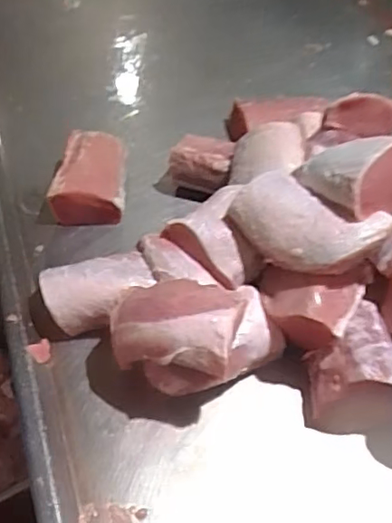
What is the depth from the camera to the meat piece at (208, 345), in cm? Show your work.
Edge pixels: (110, 337), (283, 337)
Real size parallel to the image plane ≈ 21.7 cm
Size in the image = 283 − 110 = 173 px
Focal length ≈ 570 px
Depth = focal length × real size / size in the image = 570 × 21.7 / 173 = 71.5 cm
